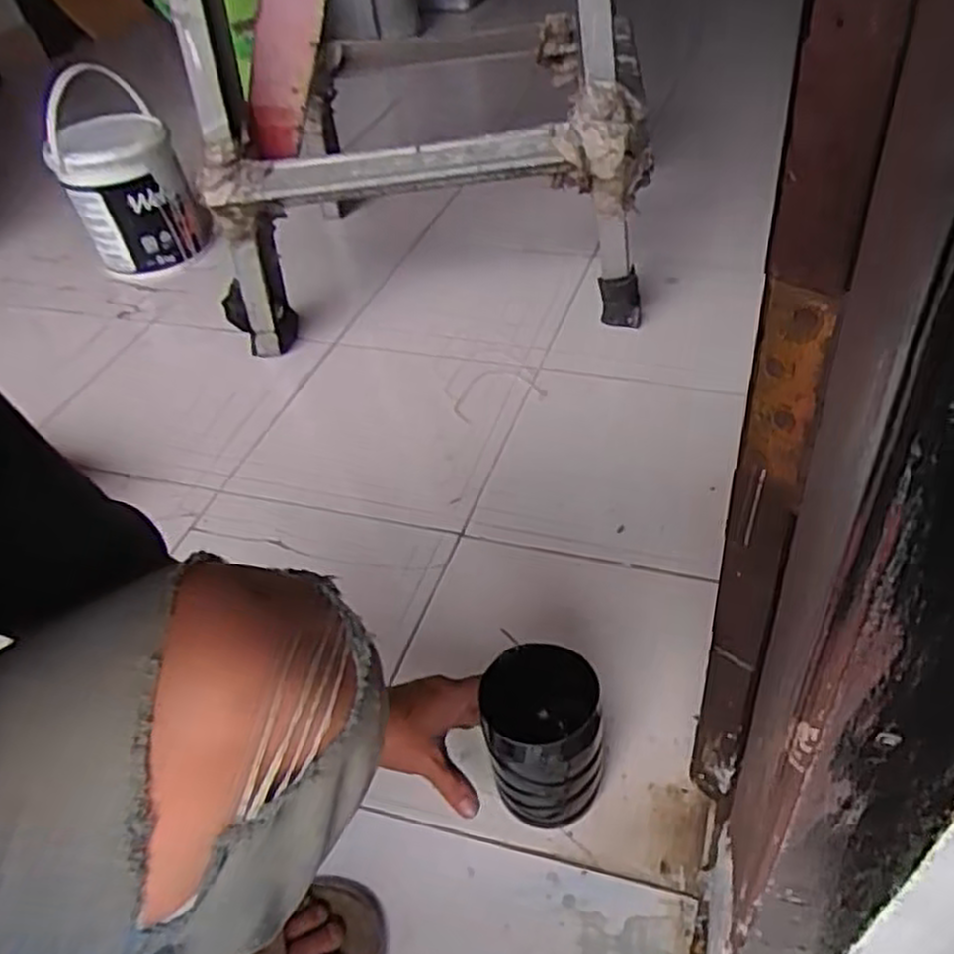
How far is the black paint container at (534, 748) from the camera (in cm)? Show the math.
Edges: (535, 643), (549, 830)
True size ~ 13.7 cm
Apparent size = sqrt((549 - 535)**2 + (830 - 643)**2) = 188 px
Focal length ~ 770 px
Depth = focal length * true size / apparent size = 770 * 13.7 / 188 = 56.1 cm
